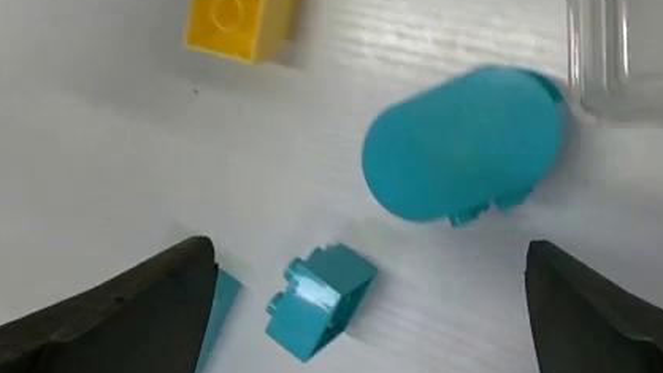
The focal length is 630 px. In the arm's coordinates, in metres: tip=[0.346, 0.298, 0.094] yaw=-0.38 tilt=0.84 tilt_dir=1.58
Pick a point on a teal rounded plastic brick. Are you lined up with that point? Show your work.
Teal rounded plastic brick: pixel (470, 143)
Going straight down, the gripper lands at: (433, 221)
Error right in the picture: about 0.012 m
Error up in the picture: about 0.025 m
Picture right, in the arm's axes = (cos(yaw), sin(yaw)) = (cos(-0.38), sin(-0.38)) = (0.929, -0.371)
Picture up, in the arm's axes = (-sin(yaw), cos(yaw)) = (0.371, 0.929)
Move = error right * picture right + error up * picture up = 0.012 * (0.929, -0.371) + 0.025 * (0.371, 0.929) = (0.020, 0.019) m
Target = tip + move = (0.346, 0.298) + (0.020, 0.019) = (0.366, 0.317) m
Length of the move = sqrt(0.020^2 + 0.019^2) = 0.028 m
Lined up (within 0.02 m)? 0.028 >= 0.02, so no
